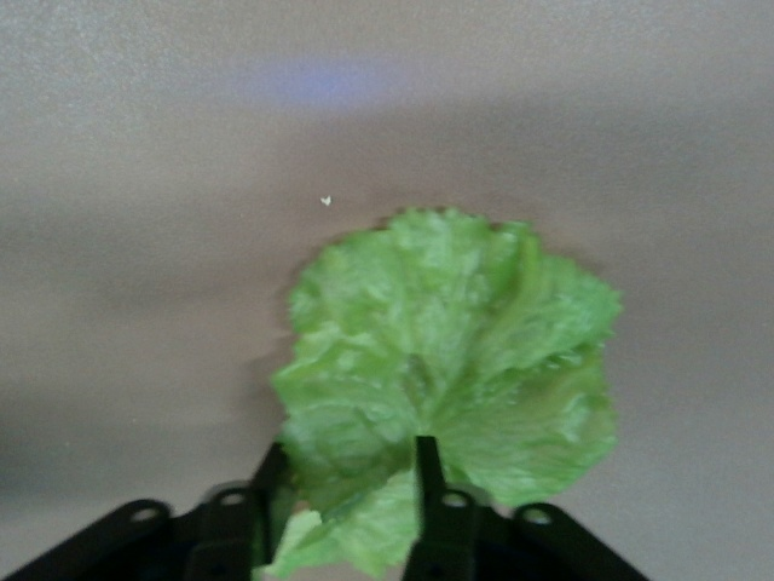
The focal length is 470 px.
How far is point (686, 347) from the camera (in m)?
0.173
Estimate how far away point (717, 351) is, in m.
0.175
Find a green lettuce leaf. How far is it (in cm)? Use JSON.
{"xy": [458, 340], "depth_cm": 14.1}
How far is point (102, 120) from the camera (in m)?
0.128
